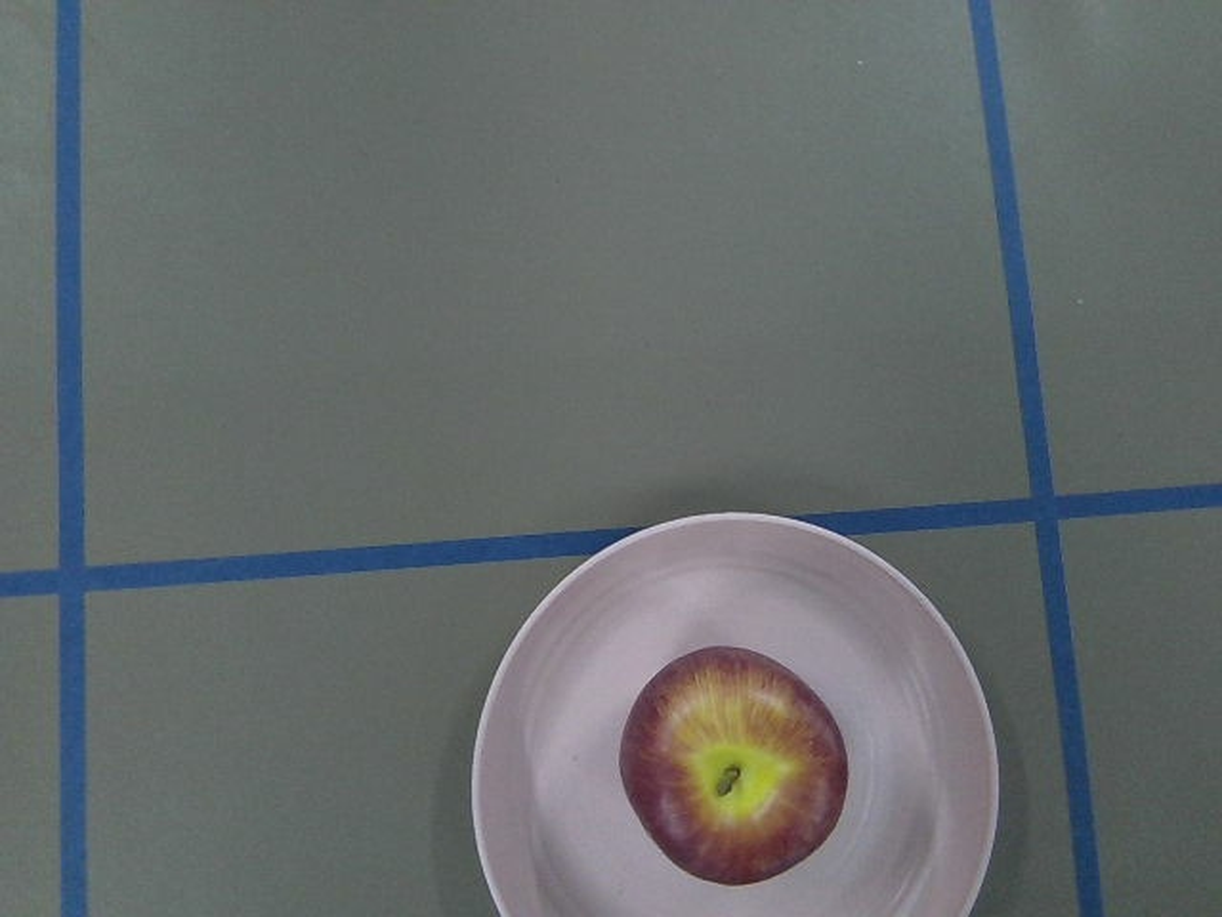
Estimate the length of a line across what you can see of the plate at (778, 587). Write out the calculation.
True size ≈ 19.3 cm
Opposite edges: (482, 715), (988, 715)
Size in the image = 988 − 482 = 506 px
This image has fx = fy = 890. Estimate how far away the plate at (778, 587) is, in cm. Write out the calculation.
Distance from the camera = focal length × true size / size in the image = 890 × 19.3 / 506 = 33.9 cm
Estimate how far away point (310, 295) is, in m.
0.37
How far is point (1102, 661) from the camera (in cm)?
37.1
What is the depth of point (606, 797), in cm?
35.4
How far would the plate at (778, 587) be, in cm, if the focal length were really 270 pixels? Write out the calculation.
Distance from the camera = focal length × true size / size in the image = 270 × 19.3 / 506 = 10.3 cm
